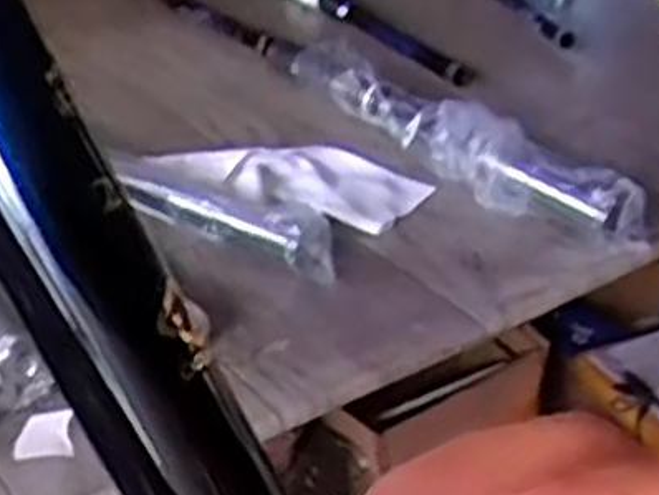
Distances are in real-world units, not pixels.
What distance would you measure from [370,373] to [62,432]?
14.9 centimetres

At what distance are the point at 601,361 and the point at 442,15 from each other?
1.721ft

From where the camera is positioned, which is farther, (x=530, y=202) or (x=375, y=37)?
(x=375, y=37)

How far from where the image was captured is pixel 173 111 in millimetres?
804

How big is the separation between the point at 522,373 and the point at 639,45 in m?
0.607

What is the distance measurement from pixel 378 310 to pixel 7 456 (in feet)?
0.676

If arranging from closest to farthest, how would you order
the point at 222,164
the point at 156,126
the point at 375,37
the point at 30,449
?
the point at 30,449, the point at 222,164, the point at 156,126, the point at 375,37

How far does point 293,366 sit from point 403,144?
8.65 inches

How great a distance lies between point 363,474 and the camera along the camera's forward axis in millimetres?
1256

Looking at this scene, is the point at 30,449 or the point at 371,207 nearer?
the point at 30,449

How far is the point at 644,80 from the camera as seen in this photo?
0.787 metres

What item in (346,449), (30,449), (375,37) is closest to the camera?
(30,449)

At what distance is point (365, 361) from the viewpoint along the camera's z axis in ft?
1.793

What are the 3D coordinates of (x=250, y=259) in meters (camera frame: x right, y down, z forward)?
(-0.043, 0.007, 0.614)

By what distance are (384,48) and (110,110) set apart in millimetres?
215

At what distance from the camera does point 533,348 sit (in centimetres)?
135.4

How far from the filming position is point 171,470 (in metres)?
0.109

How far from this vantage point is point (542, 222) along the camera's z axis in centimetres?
64.9

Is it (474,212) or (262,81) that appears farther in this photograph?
(262,81)

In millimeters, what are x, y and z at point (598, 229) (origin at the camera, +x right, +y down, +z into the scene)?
(146, -10, 610)

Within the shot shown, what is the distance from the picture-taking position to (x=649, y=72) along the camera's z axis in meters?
0.802

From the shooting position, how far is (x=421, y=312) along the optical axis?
1.906ft

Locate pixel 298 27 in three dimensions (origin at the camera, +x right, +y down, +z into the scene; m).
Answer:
(-0.027, -0.193, 0.996)
